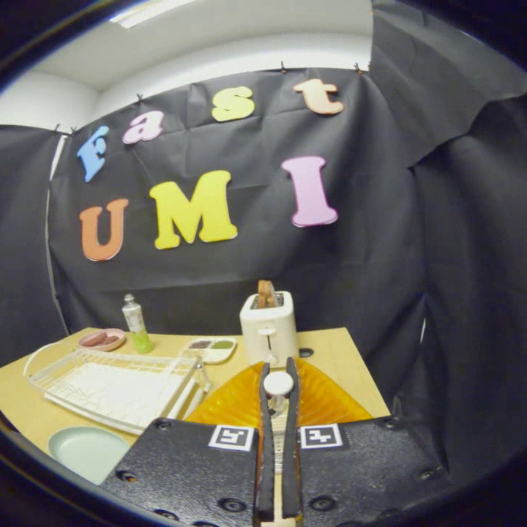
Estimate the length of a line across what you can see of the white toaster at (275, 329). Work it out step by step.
Real span ≈ 11.7 cm
Endpoints: (242, 333), (295, 327)
Span in the image = √((295 − 242)² + (333 − 327)²) = 53 px
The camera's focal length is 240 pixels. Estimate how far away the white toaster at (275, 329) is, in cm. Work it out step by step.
Distance = focal length × real span / span in the image = 240 × 11.7 / 53 = 53.0 cm
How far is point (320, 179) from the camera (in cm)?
79.4
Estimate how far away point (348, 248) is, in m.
0.831
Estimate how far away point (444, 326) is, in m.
0.650
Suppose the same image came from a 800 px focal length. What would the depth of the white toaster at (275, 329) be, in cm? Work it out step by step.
Distance = focal length × real span / span in the image = 800 × 11.7 / 53 = 176.6 cm
